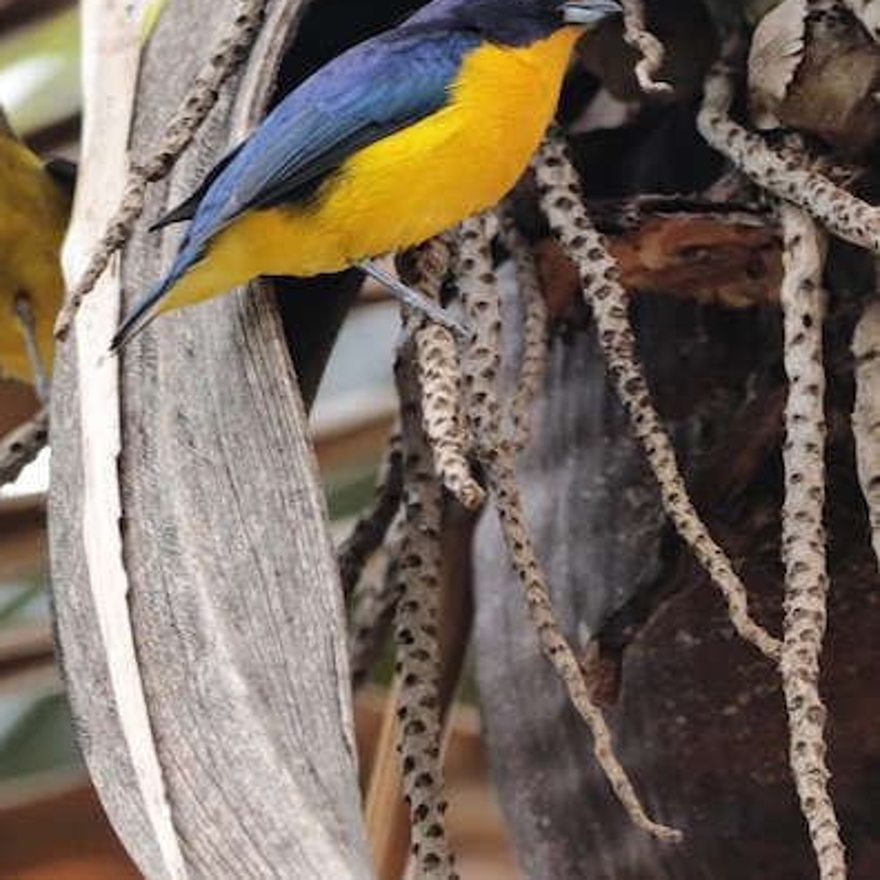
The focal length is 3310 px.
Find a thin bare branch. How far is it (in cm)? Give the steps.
Position in the image: (807, 532)
Edge pixels: (794, 205), (821, 878)
Apparent span = √((821 - 794)² + (878 - 205)²) = 674 px
Physical span ≈ 11.6 cm
Depth = focal length · physical span / apparent span = 3310 · 11.6 / 674 = 57.0 cm
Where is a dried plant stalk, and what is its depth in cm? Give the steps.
Position in the image: (632, 376)
Edge pixels: (543, 145), (770, 656)
Apparent span = √((770 - 543)² + (656 - 145)²) = 559 px
Physical span ≈ 10.3 cm
Depth = focal length · physical span / apparent span = 3310 · 10.3 / 559 = 61.0 cm
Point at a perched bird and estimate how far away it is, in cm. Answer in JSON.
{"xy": [387, 141], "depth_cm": 73.0}
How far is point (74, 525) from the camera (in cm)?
60.9
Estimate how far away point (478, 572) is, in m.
0.75
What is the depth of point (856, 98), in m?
0.66
